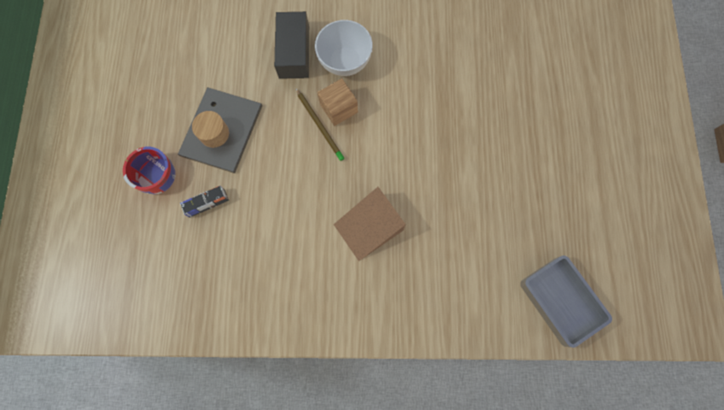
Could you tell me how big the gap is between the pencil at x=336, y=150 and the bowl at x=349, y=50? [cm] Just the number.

5.2

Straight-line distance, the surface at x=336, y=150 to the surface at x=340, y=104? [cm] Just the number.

6.7

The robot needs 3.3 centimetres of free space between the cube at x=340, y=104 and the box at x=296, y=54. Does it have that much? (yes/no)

yes

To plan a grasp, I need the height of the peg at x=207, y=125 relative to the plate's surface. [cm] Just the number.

3.1

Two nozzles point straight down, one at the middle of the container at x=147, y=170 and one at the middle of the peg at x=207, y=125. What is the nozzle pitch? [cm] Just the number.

10.5

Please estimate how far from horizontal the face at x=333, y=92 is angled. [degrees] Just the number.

0

